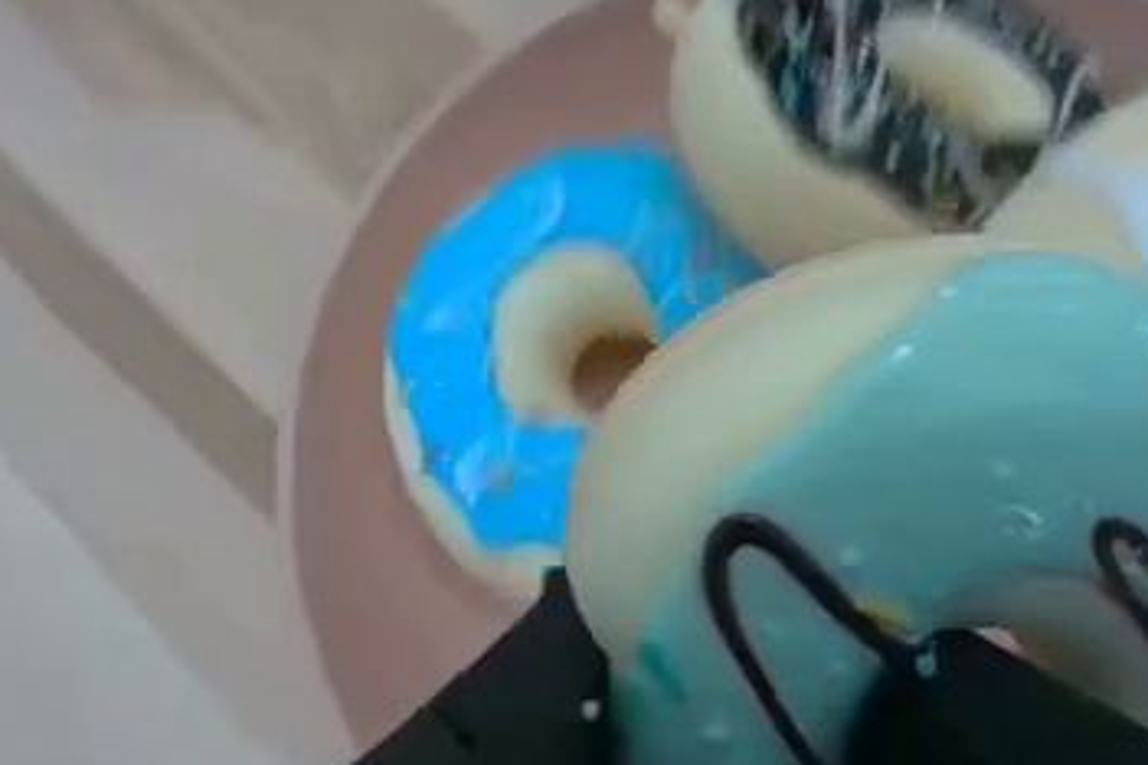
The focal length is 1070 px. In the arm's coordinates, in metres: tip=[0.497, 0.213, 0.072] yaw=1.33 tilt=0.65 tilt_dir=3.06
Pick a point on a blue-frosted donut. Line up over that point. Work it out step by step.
Blue-frosted donut: at (521, 354)
Spot straight below the gripper: (725, 614)
Gap right in the picture ≈ -0.032 m
Gap up in the picture ≈ 0.046 m
Picture right, in the arm's axes = (cos(yaw), sin(yaw)) = (cos(1.33), sin(1.33)) = (0.238, 0.971)
Picture up, in the arm's axes = (-sin(yaw), cos(yaw)) = (-0.971, 0.238)
Move = gap right × picture right + gap up × picture up = -0.032 × (0.238, 0.971) + 0.046 × (-0.971, 0.238) = (-0.052, -0.020) m
New position = tip + move = (0.497, 0.213) + (-0.052, -0.020) = (0.445, 0.193) m
Distance to move = √((-0.052)² + (-0.020)²) = 0.056 m
Lined up before moving (within 0.02 m)? 0.056 ≥ 0.02, so no
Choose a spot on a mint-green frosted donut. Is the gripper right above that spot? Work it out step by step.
Mint-green frosted donut: at (1008, 488)
Spot straight below the gripper: (725, 614)
Gap right in the picture ≈ 0.022 m
Gap up in the picture ≈ 0.005 m
Picture right, in the arm's axes = (cos(yaw), sin(yaw)) = (cos(1.33), sin(1.33)) = (0.238, 0.971)
Picture up, in the arm's axes = (-sin(yaw), cos(yaw)) = (-0.971, 0.238)
Move = gap right × picture right + gap up × picture up = 0.022 × (0.238, 0.971) + 0.005 × (-0.971, 0.238) = (0.000, 0.023) m
New position = tip + move = (0.497, 0.213) + (0.000, 0.023) = (0.497, 0.236) m
Distance to move = √(0.000² + 0.023²) = 0.023 m
Lined up (within 0.02 m)? 0.023 ≥ 0.02, so no
